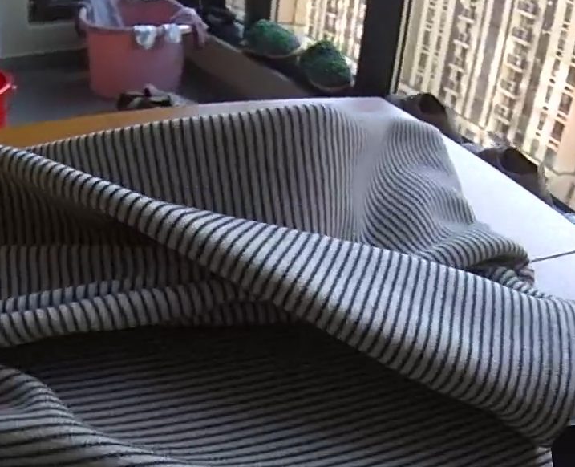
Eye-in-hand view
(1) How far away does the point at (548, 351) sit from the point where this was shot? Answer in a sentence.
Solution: The camera is separated from the point at (548, 351) by 0.202 m.
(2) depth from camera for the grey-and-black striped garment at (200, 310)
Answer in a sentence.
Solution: The grey-and-black striped garment at (200, 310) appears at a camera distance of 0.220 m.
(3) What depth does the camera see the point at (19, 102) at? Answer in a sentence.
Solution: Looking through the camera, the point at (19, 102) is about 1.989 m away.
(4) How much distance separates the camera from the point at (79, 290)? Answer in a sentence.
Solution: The point at (79, 290) sits 0.215 m from the camera.
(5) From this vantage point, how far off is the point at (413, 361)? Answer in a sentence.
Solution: The z-distance from the camera to the point at (413, 361) is 0.197 m.
